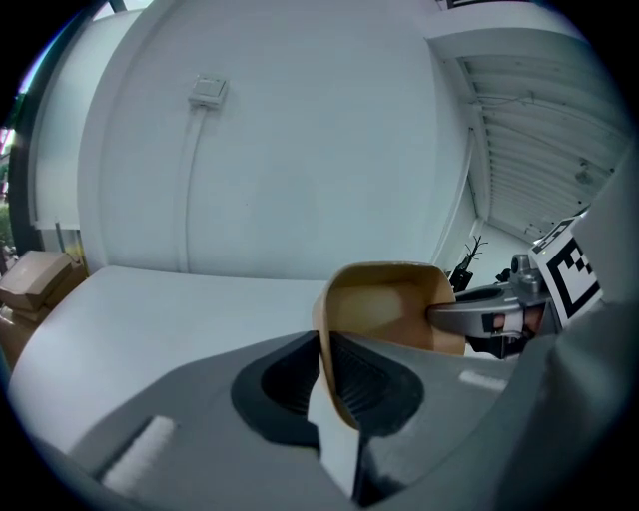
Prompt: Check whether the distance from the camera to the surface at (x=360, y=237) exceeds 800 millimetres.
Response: no

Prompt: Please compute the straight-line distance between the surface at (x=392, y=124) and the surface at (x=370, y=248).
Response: 57.2 centimetres

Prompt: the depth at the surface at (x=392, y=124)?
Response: 47.4 centimetres

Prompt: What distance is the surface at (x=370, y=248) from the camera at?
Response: 71.2 centimetres

